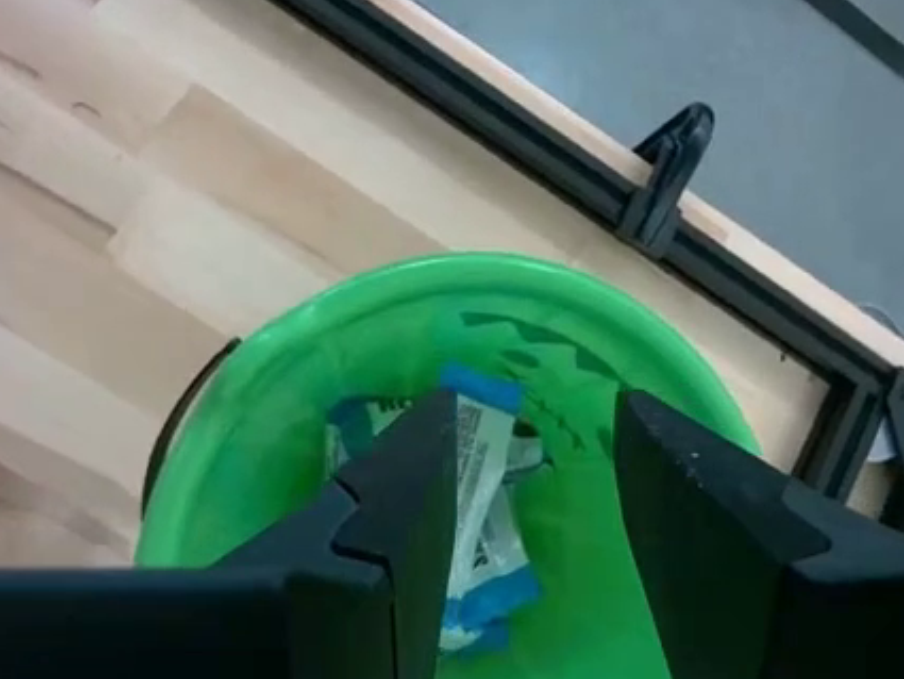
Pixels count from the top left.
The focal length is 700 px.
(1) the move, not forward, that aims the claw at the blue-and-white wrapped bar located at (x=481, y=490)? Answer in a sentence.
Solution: To center the blue-and-white wrapped bar located at (x=481, y=490) on the tool axis, the gripper moves 13mm left and 90mm down.
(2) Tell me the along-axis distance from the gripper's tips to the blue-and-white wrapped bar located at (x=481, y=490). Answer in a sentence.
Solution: The gripper's remaining advance to be level with the blue-and-white wrapped bar located at (x=481, y=490) is 111mm.
